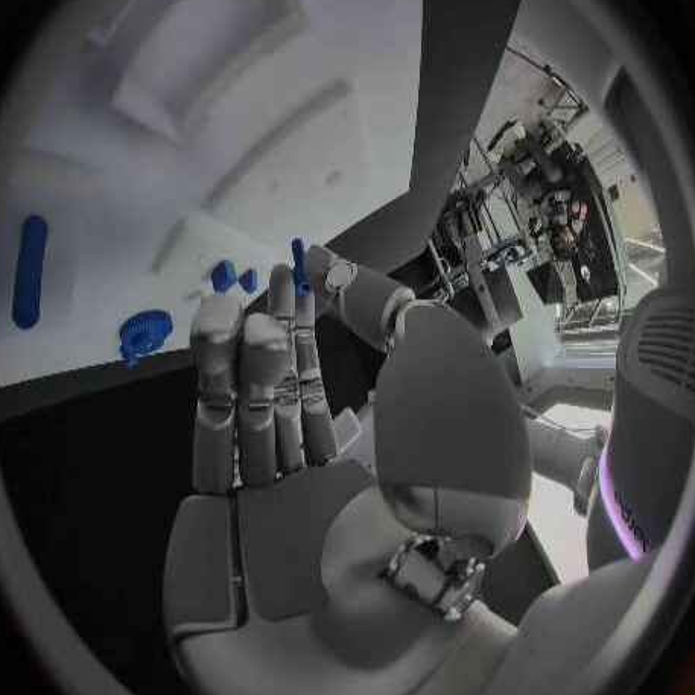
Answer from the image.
Which of the point at (301,123) or the point at (415,222) is the shorter distance from the camera?
the point at (301,123)

Please compute the straight-line distance between the point at (190,265) and the point at (415,222). A rough figure will do.
roughly 37 cm

the depth at the point at (350,136)? A rough figure will do.
roughly 12 cm

I want to know how far the point at (371,231) is from the camera. A rough figure will do.
roughly 31 cm

What's the z-distance of the point at (190,265) from the camera? A rough figure will do.
roughly 14 cm

Give me the range from the camera to the point at (283,172). A rough figure will do.
roughly 12 cm

